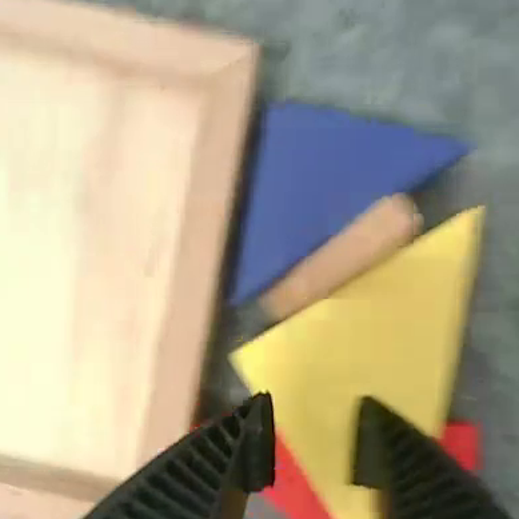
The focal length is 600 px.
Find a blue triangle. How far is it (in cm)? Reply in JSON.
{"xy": [326, 163], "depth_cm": 14.8}
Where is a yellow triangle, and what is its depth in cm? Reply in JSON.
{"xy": [384, 336], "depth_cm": 15.0}
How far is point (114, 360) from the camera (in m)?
0.157
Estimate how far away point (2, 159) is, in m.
0.152
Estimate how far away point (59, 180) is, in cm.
15.2
